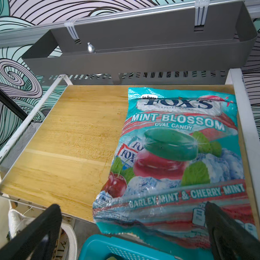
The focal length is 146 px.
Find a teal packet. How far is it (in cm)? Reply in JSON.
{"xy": [176, 157], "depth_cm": 12.9}
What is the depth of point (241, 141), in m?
0.147
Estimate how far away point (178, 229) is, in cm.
11.0
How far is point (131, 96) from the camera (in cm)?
20.0
